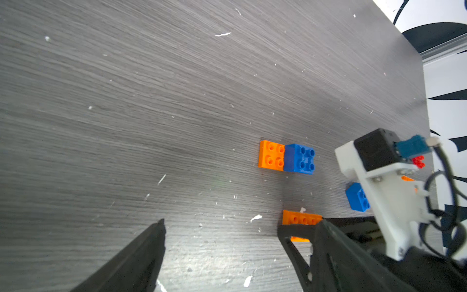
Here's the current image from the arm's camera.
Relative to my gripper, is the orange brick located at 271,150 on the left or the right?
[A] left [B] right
B

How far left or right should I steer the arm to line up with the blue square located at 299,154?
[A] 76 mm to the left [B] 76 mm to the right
B

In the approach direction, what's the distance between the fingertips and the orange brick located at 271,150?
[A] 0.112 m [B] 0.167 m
A

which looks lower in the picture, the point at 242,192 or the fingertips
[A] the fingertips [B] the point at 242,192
A

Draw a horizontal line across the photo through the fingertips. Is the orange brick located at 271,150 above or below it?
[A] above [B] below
A

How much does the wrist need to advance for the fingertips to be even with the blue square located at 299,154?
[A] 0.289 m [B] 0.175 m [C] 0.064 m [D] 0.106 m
D

